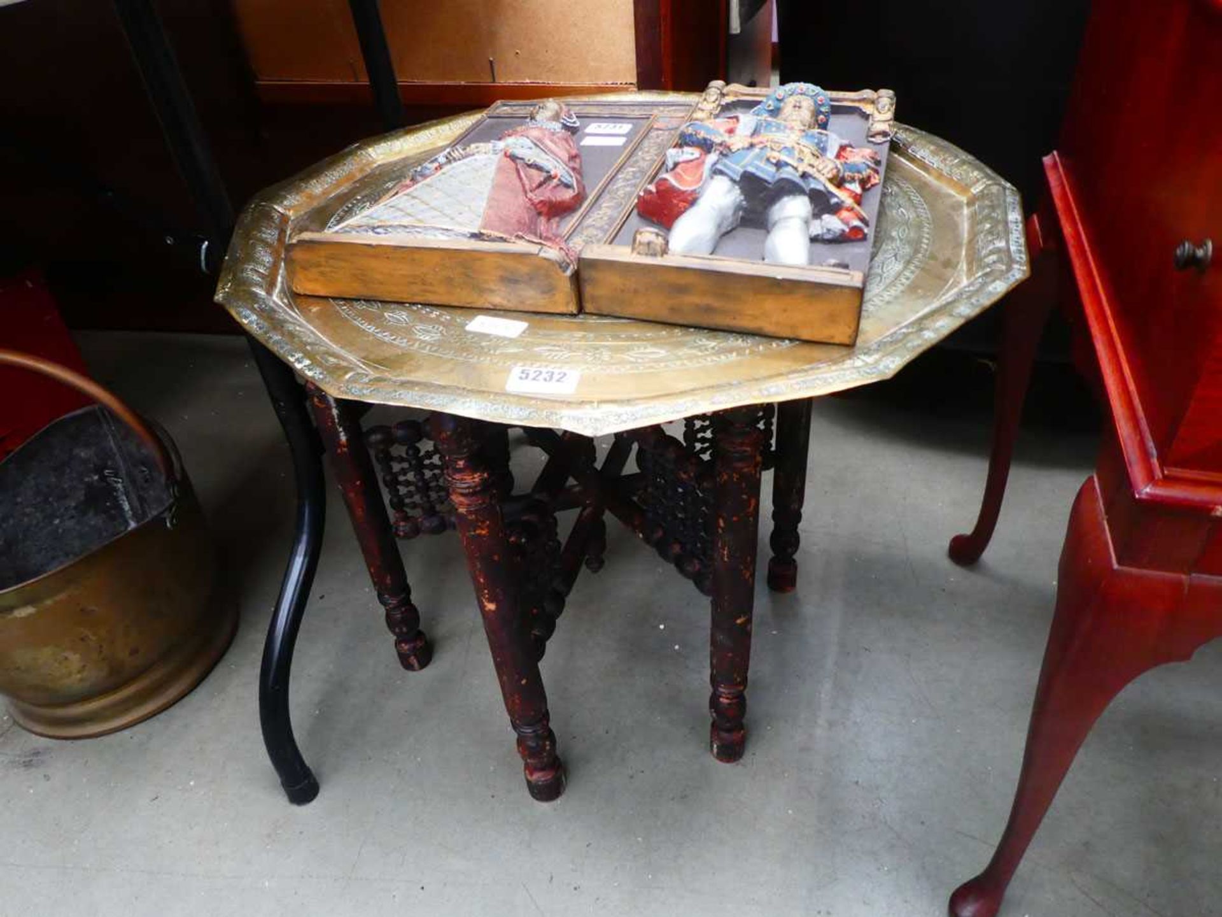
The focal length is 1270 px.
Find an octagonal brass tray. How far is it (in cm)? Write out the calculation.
Pixel: (620, 356)
Edges: (247, 325), (1023, 276)
Span in the image = √((1023 − 247)² + (325 − 276)²) = 778 px
Real span ≈ 56.9 cm
Depth = focal length × real span ÷ span in the image = 1270 × 56.9 ÷ 778 = 92.9 cm
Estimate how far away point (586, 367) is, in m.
0.890
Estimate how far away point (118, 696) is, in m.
1.310
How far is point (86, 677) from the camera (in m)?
1.262
